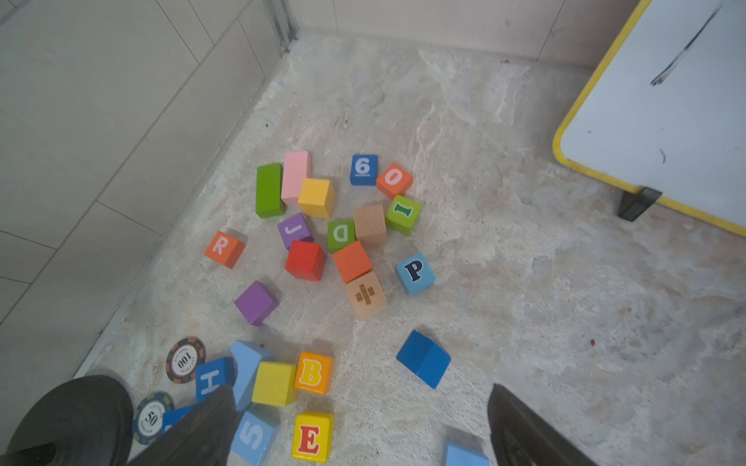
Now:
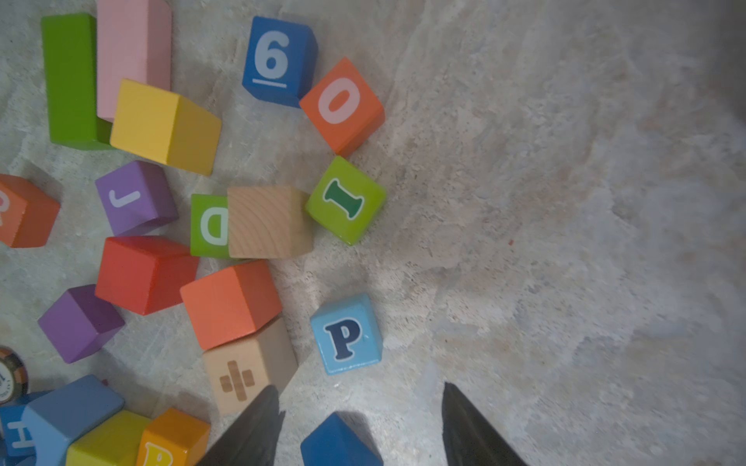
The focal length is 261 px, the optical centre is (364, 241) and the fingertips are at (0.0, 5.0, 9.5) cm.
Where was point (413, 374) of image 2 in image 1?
[454, 296]
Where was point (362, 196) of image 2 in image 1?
[411, 207]
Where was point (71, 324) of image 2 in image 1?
[257, 298]
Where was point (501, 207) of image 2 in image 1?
[473, 209]
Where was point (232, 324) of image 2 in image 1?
[361, 266]
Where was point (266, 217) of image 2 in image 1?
[372, 217]
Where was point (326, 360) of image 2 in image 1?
[407, 284]
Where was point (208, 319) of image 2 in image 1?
[348, 265]
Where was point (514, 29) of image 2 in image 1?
[457, 147]
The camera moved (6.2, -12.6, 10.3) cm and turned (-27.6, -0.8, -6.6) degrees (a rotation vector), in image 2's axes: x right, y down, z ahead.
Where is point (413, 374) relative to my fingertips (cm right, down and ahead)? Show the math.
Match in image 1: (454, 296)
Lens distortion: small
Without the rotation = (454, 296) rotated by (27.6, 0.8, 6.6) degrees = (459, 178)
Disparity in y = 178 - 374 = -196 px
Pixels from centre = 178 - 241 = -63 px
Depth = (focal length × move down - pixels from centre × move ahead) / disparity = (261 × (-12.6) - (-63) × 10.3) / (-196) = (-3288.6 - (-648.9)) / (-196) = -2639.7 / (-196) = 13.5 cm
Right of the camera ≈ 2.6 cm
Down from the camera ≈ 6.4 cm
Offset = (right, down, depth) - fingertips = (2.6, 6.4, 13.5) - (0.0, 5.0, 9.5) = (2.6, 1.4, 4.0) cm
Would closing now pinch that exact spot? no
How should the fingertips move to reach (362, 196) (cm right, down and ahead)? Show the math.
Match in image 1: (411, 207)
Lens distortion: small
Without the rotation = (411, 207) rotated by (27.6, 0.8, 6.6) degrees = (438, 66)
Disparity in y = 66 - 196 = -130 px
Pixels from centre = 66 - 241 = -175 px
Depth = (focal length × move down - pixels from centre × move ahead) / disparity = (261 × (-12.6) - (-175) × 10.3) / (-130) = (-3288.6 - (-1802.5)) / (-130) = -1486.1 / (-130) = 11.4 cm
Right of the camera = (x - centre x) × depth / focal length = (362 - 364) × 11.4 / 261 = -0.1 cm
Down from the camera = (y - centre y) × depth / focal length = (196 - 241) × 11.4 / 261 = -2.0 cm
Offset = (right, down, depth) - fingertips = (-0.1, -2.0, 11.4) - (0.0, 5.0, 9.5) = (-0.1, -7.0, 1.9) cm
Would closing now pinch that exact spot? no
